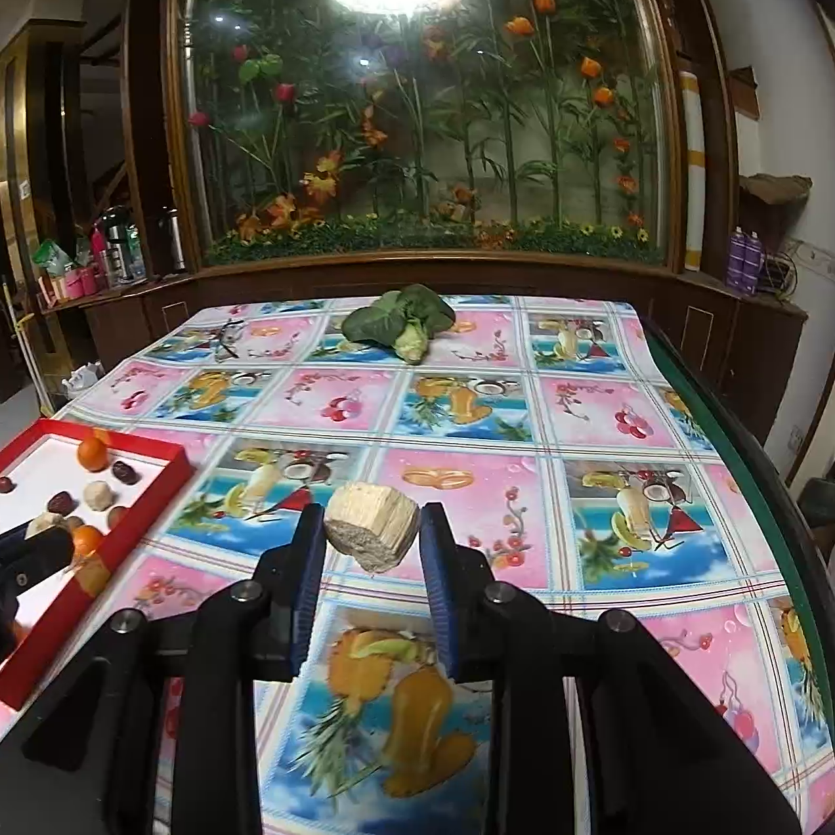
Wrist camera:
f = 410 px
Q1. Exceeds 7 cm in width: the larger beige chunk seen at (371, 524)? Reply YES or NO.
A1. NO.

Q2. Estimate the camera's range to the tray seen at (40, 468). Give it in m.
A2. 0.316 m.

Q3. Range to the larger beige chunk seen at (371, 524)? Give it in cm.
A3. 10.1 cm.

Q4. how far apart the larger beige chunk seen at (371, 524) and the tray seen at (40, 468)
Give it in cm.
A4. 40.6 cm.

